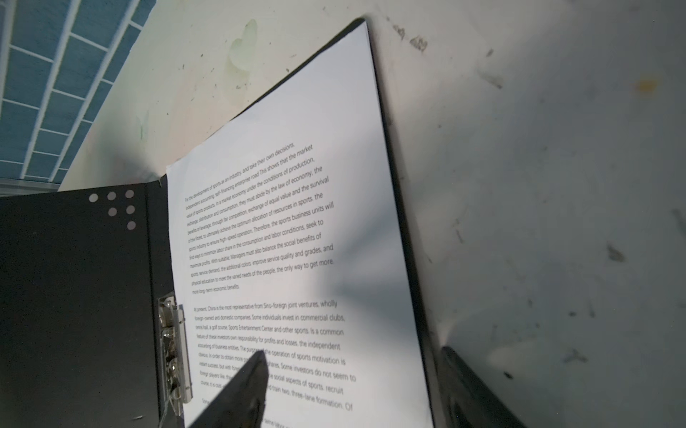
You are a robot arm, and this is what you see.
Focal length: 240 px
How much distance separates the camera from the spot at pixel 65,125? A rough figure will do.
0.44 metres.
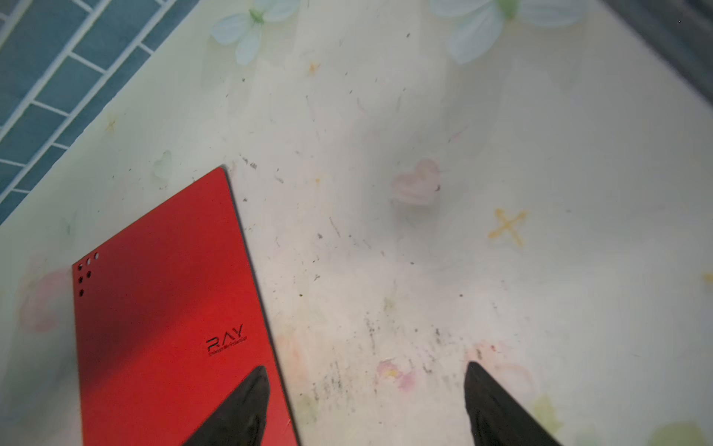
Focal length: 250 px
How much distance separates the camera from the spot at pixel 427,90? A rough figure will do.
0.19 metres.
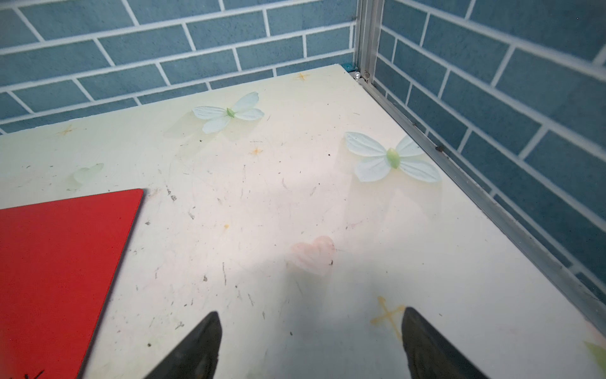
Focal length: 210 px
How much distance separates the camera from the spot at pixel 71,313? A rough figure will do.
0.16 metres.
